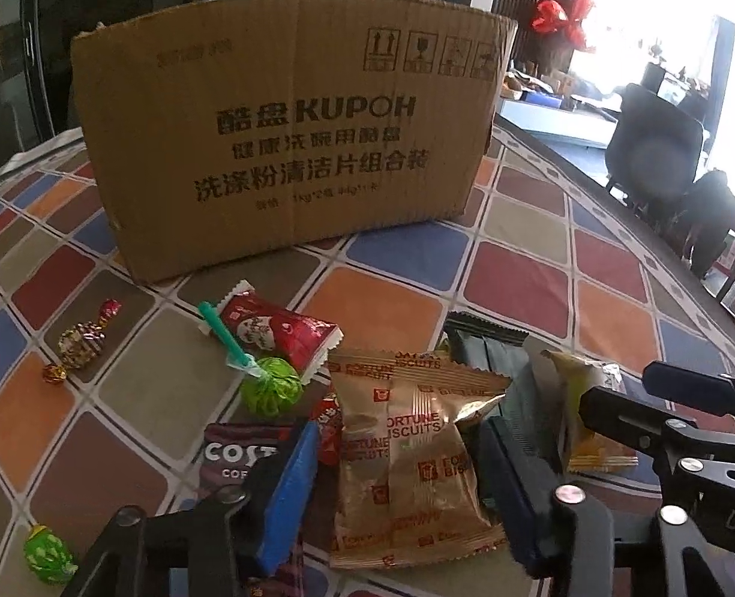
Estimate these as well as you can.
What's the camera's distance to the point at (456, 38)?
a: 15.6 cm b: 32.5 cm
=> a
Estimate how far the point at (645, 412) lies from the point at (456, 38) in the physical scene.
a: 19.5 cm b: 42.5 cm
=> a
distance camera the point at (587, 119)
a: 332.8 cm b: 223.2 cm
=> b
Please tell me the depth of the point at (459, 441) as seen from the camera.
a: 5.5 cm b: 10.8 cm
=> b
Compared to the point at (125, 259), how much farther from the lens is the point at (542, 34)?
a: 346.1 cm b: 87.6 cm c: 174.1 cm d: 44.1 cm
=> c
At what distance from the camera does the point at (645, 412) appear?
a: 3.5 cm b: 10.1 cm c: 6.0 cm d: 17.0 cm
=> b
